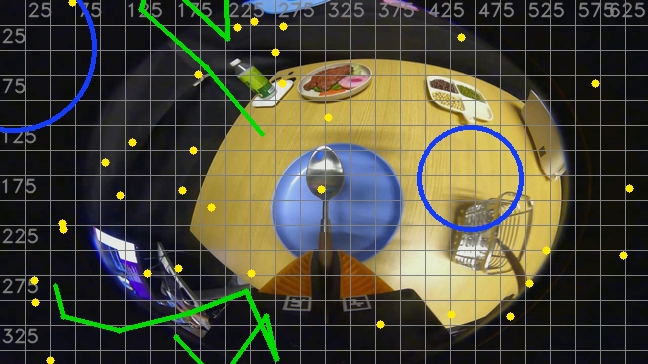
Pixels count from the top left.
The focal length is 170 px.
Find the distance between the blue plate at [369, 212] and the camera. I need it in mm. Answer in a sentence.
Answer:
The distance from the camera to the blue plate at [369, 212] comes out to 227 millimetres.
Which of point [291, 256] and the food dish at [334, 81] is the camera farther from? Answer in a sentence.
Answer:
In terms of distance to the camera, between point [291, 256] and the food dish at [334, 81] the larger belongs to the food dish at [334, 81].
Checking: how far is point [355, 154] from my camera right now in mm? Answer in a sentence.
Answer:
In camera coordinates, point [355, 154] has a depth of 255 millimetres.
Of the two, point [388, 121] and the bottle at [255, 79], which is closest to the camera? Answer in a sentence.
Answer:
Measured from the camera, the closer of point [388, 121] and the bottle at [255, 79] is point [388, 121].
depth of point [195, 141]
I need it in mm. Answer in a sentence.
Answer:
Point [195, 141] lies at roughly 563 millimetres from the camera.
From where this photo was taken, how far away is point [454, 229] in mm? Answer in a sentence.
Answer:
In camera coordinates, point [454, 229] has a depth of 180 millimetres.
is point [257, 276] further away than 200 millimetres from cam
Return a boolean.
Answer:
True
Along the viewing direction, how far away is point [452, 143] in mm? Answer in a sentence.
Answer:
Seen from the camera, point [452, 143] lies at a depth of 220 millimetres.
